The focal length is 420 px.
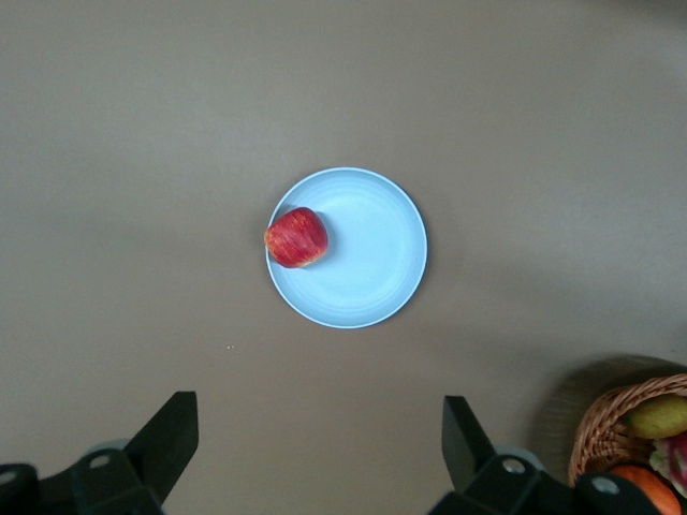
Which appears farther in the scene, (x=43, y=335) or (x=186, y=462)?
(x=43, y=335)

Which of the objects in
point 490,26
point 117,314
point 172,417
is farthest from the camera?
point 117,314

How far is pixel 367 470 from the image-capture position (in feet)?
1.882

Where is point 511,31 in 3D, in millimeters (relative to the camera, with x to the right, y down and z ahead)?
(194, -272, 487)

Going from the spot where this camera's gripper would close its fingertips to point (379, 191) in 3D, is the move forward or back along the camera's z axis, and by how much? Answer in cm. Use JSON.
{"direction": "forward", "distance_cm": 34.8}

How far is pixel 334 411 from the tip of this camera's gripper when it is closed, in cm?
42.7

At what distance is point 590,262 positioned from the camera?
51.1 centimetres

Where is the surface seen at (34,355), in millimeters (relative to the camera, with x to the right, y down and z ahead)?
(-455, 137, 601)

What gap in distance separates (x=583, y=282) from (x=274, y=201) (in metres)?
0.403

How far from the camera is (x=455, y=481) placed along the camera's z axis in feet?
0.438

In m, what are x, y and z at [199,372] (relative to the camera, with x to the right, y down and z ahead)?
(-0.206, 0.155, 0.579)

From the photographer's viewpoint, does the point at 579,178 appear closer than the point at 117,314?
Yes

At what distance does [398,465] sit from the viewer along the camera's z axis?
1.864 ft

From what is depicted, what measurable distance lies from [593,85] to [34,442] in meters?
0.907

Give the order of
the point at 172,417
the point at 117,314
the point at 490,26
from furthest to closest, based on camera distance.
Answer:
the point at 117,314 → the point at 490,26 → the point at 172,417

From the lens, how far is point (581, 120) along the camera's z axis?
0.492 m

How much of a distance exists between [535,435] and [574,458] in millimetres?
68

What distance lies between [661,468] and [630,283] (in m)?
0.215

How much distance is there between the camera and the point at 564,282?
0.517m

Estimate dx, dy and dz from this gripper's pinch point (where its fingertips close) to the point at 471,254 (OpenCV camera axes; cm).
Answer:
(16.8, -7.1, 35.9)

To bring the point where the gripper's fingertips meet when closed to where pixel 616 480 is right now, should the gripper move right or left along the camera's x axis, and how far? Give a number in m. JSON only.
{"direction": "right", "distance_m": 0.073}

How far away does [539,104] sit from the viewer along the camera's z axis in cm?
49.4

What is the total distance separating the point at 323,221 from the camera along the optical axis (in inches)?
20.86

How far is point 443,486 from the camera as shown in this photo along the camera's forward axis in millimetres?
566

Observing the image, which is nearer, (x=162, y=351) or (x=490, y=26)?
(x=490, y=26)

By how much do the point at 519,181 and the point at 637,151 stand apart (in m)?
0.139

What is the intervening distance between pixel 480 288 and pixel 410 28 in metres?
0.329
